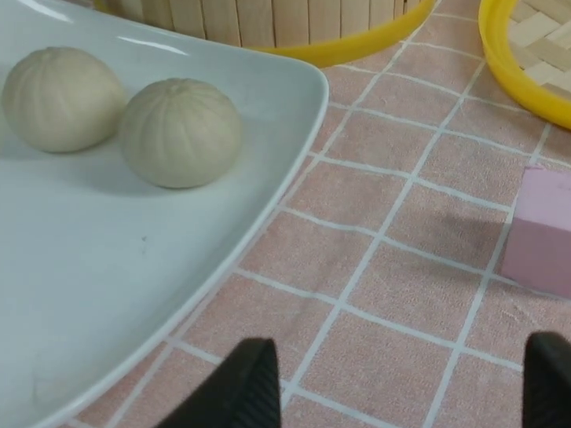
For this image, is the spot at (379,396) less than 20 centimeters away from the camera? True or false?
False
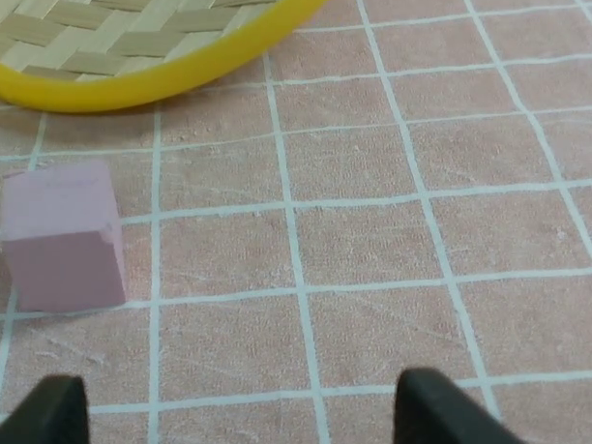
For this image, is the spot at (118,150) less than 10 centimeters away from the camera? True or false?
False
